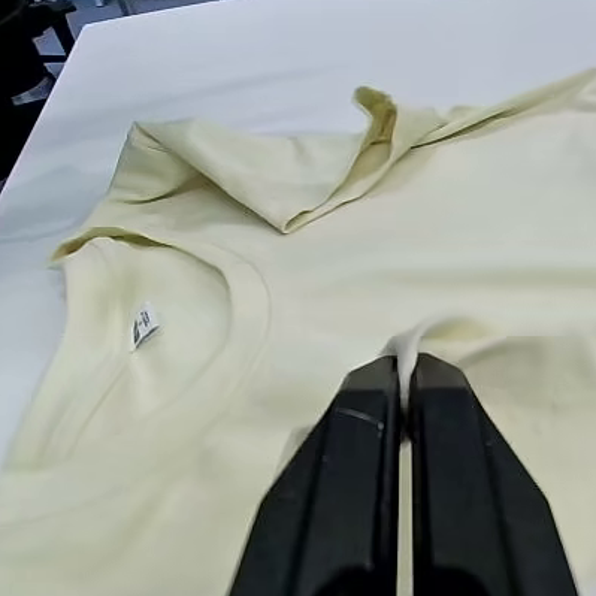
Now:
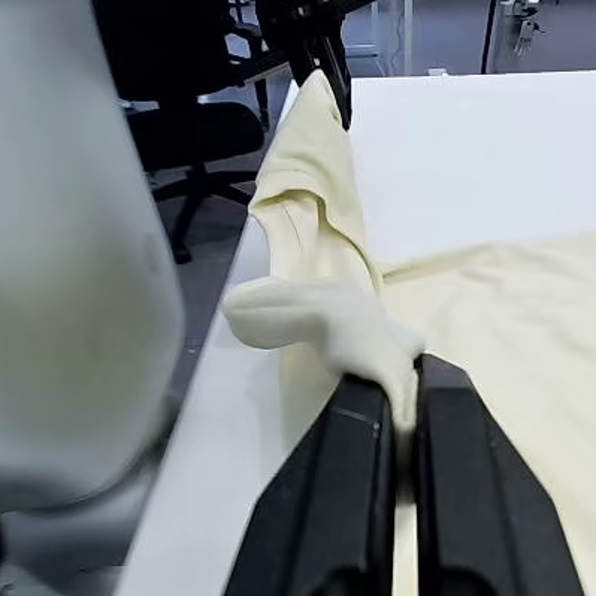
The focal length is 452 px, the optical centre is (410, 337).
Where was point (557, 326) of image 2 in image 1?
[451, 185]
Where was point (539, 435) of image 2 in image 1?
[447, 292]
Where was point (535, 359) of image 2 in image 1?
[430, 220]
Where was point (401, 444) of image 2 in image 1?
on the gripper
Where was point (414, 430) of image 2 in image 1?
on the gripper
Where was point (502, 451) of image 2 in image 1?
on the gripper
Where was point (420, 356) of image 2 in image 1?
on the gripper
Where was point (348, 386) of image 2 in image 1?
on the gripper
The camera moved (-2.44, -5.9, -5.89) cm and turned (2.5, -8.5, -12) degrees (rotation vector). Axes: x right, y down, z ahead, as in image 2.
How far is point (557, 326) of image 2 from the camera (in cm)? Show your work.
Same point in image 1: (451, 185)
Lens distortion: small
With the camera's turn undone = (451, 185) rotated by (-2.5, 8.5, 12) degrees = (548, 221)
Disparity in y = 221 - 326 = -105 px
Pixels from centre = 221 - 337 = -116 px
Depth = (focal length · move down - pixels from centre · move ahead) / disparity = (452 · (-5.9) - (-116) · (-5.89)) / (-105) = (-2666.8 - 683.24) / (-105) = -3350.04 / (-105) = 31.9 cm
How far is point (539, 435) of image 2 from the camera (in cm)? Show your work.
Same point in image 1: (447, 292)
Lens distortion: small
With the camera's turn undone = (447, 292) rotated by (-2.5, 8.5, 12) degrees = (522, 327)
Disparity in y = 327 - 435 = -108 px
Pixels from centre = 327 - 337 = -10 px
Depth = (focal length · move down - pixels from centre · move ahead) / disparity = (452 · (-5.9) - (-10) · (-5.89)) / (-108) = (-2666.8 - 58.9) / (-108) = -2725.7 / (-108) = 25.2 cm
